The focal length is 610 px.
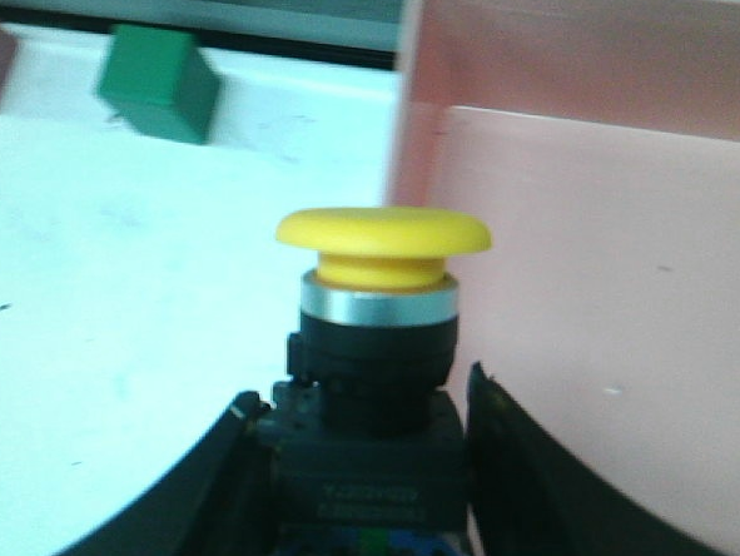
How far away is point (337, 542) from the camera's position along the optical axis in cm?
9.3

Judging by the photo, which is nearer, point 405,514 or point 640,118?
point 405,514

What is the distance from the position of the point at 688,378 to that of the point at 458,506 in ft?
0.88

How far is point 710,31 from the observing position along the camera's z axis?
0.27 m

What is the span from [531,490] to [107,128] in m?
0.38

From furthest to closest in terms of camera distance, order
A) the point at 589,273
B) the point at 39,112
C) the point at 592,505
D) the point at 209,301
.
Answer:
1. the point at 39,112
2. the point at 209,301
3. the point at 589,273
4. the point at 592,505

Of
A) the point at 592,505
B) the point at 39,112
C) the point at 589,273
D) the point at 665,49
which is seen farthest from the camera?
the point at 39,112

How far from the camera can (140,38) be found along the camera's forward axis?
0.34 m

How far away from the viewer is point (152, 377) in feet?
1.14

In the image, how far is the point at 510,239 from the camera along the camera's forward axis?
34.2 centimetres

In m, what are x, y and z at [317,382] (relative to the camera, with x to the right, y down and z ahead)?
(-0.008, 0.017, 0.098)

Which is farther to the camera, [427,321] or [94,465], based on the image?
[94,465]

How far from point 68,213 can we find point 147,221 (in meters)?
0.05

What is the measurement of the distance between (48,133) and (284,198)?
165mm

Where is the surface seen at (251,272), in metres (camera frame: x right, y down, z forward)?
(-0.069, -0.003, 0.357)

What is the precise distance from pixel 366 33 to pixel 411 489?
309 millimetres

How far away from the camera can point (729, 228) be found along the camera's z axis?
33.1 cm

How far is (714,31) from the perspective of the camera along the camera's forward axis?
0.878 feet

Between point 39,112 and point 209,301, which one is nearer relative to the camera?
point 209,301

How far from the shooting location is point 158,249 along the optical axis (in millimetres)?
367

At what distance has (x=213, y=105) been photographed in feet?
1.25

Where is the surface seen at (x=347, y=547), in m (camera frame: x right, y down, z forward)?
(-0.003, 0.040, 0.093)

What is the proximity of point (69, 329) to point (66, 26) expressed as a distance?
20.9cm
